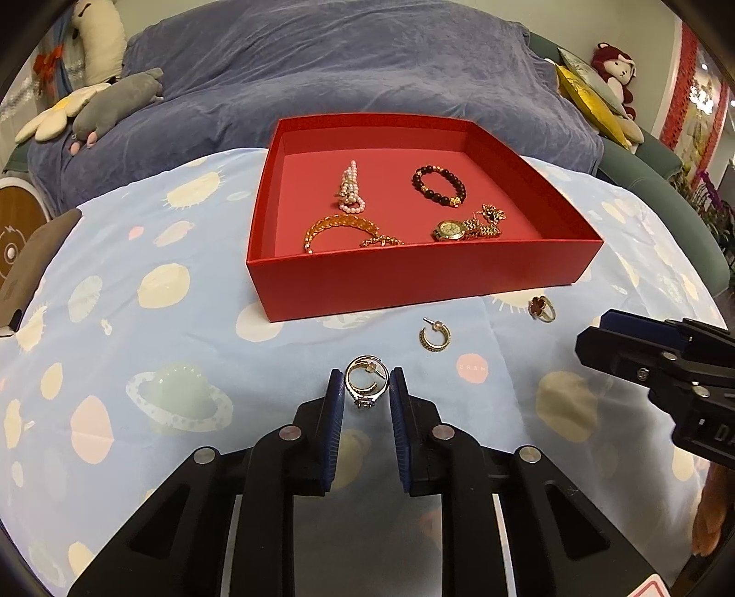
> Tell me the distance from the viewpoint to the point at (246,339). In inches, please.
5.9 inches
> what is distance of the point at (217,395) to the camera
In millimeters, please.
129 millimeters
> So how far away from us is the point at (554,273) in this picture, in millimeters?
176 millimeters
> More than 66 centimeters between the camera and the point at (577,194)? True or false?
false
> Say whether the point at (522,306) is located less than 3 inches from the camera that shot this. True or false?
false
